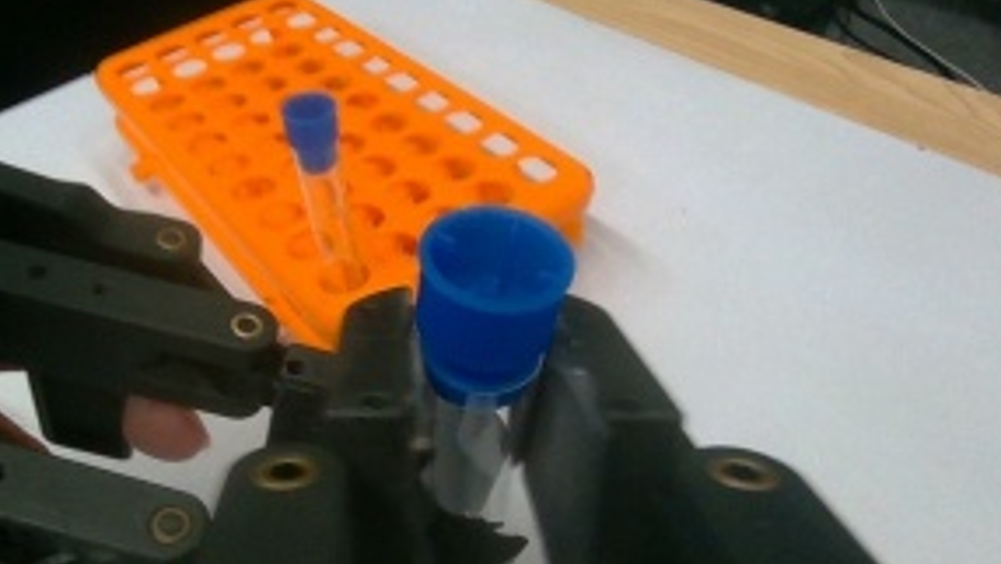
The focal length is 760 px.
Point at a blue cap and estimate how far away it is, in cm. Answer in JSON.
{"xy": [495, 253], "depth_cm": 8.8}
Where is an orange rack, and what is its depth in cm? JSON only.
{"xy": [439, 155], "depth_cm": 30.9}
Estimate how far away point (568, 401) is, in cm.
8.1
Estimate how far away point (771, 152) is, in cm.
35.8
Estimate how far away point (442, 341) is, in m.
0.08
